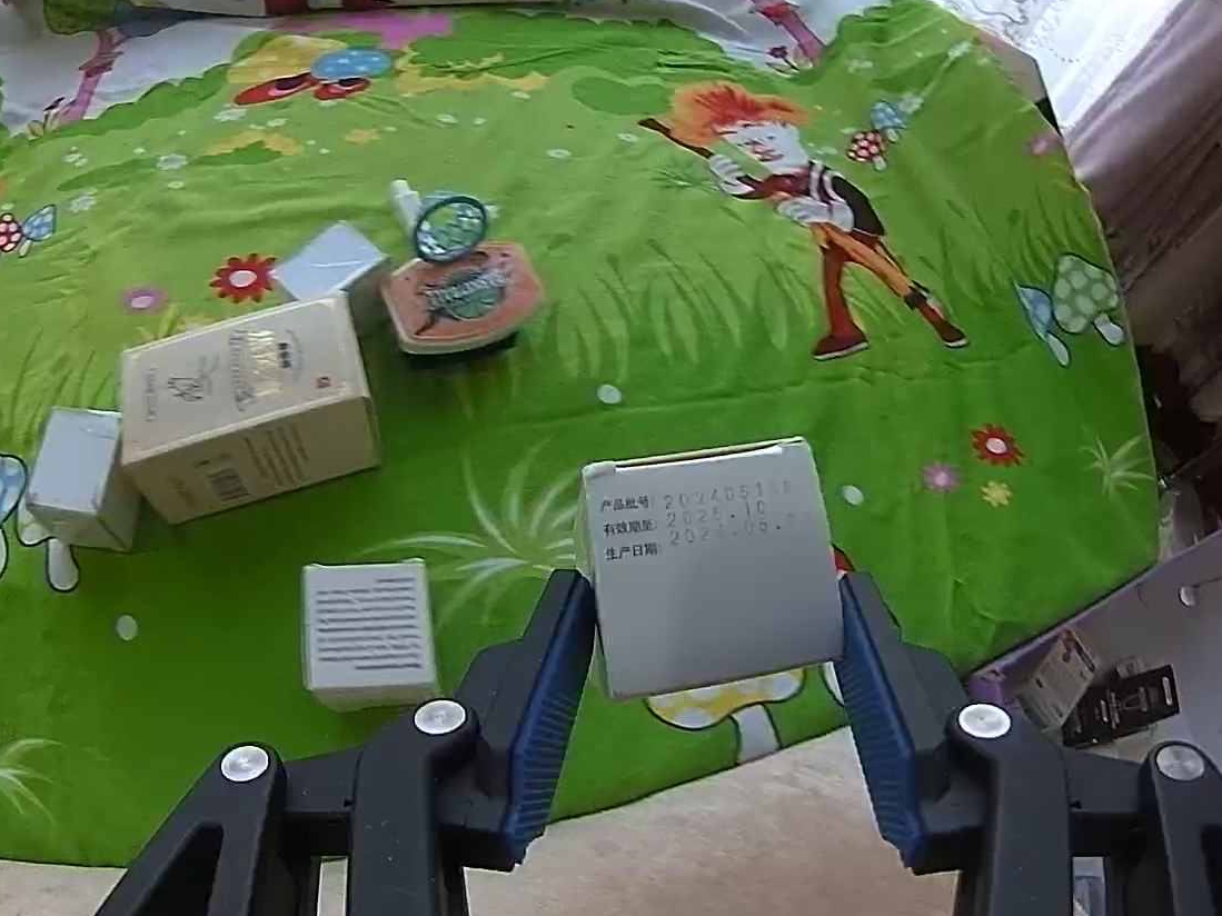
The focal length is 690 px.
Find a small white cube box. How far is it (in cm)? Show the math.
Position in the image: (709, 565)
Edge pixels: (594, 584), (830, 544)
Size in pixels = sqrt((830 - 594)**2 + (584 - 544)**2) = 239 px
Real size ~ 3.9 cm
Distance from the camera = focal length * real size / size in pixels = 690 * 3.9 / 239 = 11.3 cm
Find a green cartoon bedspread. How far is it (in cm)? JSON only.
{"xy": [784, 193], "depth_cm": 43.0}
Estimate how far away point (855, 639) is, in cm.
10.1
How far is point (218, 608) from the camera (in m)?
0.20
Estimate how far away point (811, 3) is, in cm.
53.8
